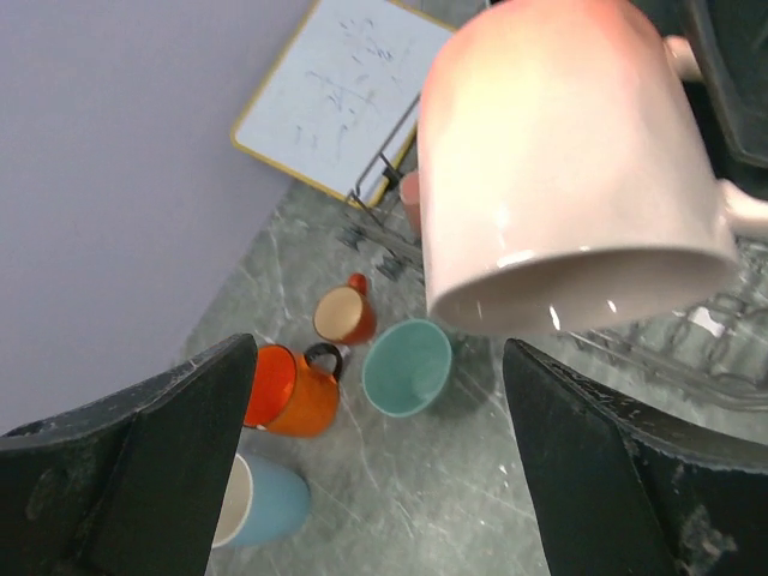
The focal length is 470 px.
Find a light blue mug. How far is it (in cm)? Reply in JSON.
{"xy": [265, 507], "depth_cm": 42.4}
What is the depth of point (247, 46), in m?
0.618
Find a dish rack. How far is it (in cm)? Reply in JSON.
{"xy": [705, 348], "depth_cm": 38.0}
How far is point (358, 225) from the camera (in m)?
0.502
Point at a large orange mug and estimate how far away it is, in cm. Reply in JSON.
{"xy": [294, 395], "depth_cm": 45.8}
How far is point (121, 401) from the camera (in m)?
0.092
